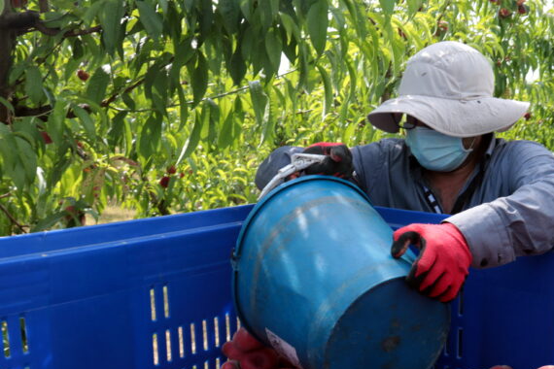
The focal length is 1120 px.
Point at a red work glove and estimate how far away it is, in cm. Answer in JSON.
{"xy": [434, 258], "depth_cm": 177.9}
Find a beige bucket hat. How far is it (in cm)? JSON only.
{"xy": [449, 93], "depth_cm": 219.0}
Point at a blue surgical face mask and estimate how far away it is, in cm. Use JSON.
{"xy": [436, 150], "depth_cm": 223.0}
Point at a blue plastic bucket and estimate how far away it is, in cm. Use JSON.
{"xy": [335, 290], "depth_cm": 179.1}
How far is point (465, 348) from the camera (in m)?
2.04
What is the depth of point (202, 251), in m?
2.10
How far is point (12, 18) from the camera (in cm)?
209.5
